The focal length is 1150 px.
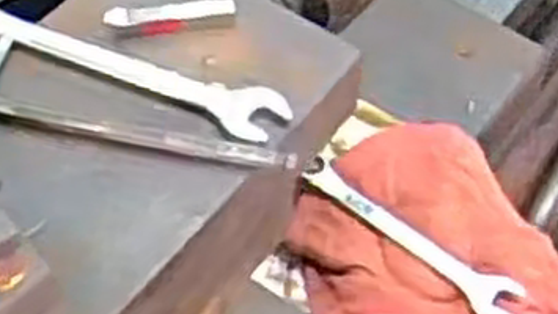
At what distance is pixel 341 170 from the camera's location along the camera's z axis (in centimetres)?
67.9

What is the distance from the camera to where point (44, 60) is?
0.547m

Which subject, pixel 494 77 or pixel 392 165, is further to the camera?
pixel 494 77

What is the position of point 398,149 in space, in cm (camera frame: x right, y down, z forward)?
(7.1, -0.4, 68.3)

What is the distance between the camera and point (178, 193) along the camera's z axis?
20.01 inches

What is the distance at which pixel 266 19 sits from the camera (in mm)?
566

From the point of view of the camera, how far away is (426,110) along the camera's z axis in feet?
2.420

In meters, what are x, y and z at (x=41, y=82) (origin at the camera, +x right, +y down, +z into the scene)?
(-0.108, -0.034, 0.536)

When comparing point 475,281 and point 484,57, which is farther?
point 484,57

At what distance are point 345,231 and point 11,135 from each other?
0.209 metres

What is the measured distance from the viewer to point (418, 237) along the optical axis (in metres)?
0.643

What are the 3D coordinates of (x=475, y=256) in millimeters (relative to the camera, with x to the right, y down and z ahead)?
(110, 56, 641)

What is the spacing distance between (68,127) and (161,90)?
0.152 feet

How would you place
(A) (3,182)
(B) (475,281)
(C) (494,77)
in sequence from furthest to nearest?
(C) (494,77) → (B) (475,281) → (A) (3,182)

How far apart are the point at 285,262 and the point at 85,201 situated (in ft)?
0.534

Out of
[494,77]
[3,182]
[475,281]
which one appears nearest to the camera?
[3,182]

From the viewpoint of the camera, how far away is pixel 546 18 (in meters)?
0.982

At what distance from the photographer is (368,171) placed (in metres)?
0.676

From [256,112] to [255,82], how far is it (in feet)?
0.075

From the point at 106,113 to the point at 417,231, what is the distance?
20.8 centimetres

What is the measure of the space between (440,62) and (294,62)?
0.228 meters

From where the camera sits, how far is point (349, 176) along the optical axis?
675 millimetres

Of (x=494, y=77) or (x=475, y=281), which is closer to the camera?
(x=475, y=281)
